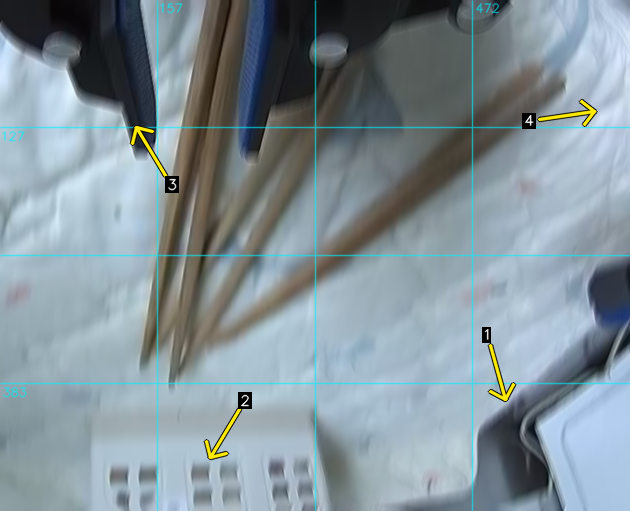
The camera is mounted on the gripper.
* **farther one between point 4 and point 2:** point 2
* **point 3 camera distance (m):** 0.103
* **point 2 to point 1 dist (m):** 0.376
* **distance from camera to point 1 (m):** 0.545
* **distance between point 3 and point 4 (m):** 0.237
